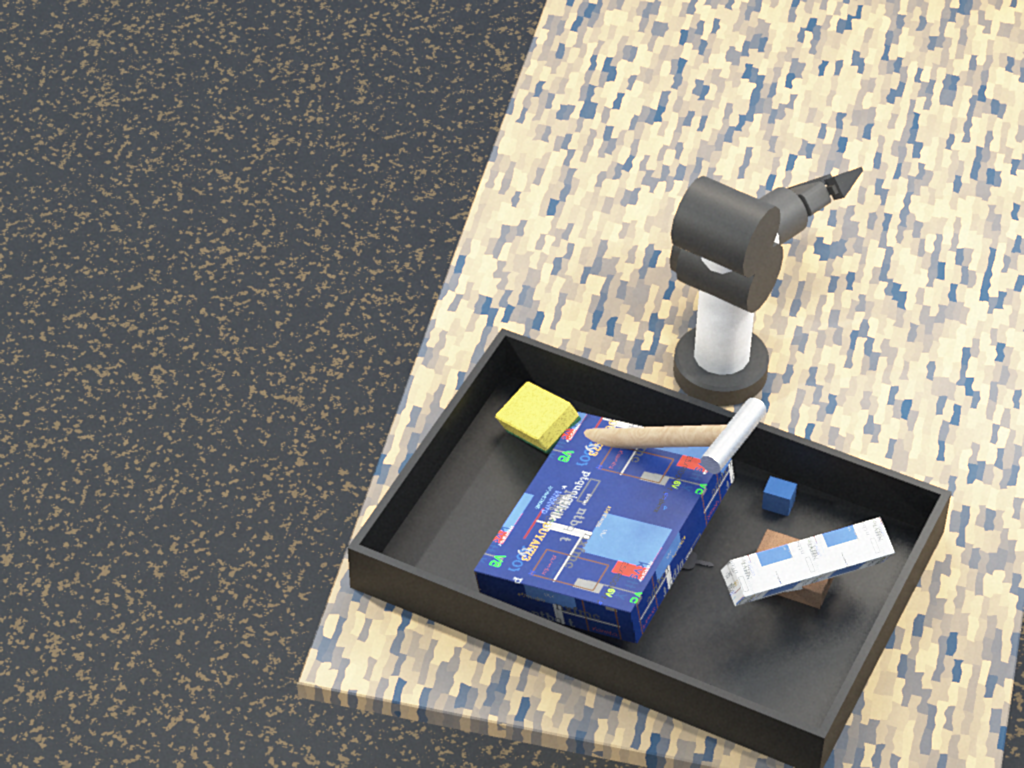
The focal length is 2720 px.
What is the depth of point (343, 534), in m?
4.395
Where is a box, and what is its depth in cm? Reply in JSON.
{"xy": [807, 561], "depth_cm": 312.6}
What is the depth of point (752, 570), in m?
3.104
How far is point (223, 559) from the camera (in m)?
4.359
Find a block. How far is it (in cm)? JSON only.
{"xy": [779, 496], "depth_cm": 327.9}
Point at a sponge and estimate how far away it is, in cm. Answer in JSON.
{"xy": [537, 417], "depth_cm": 332.4}
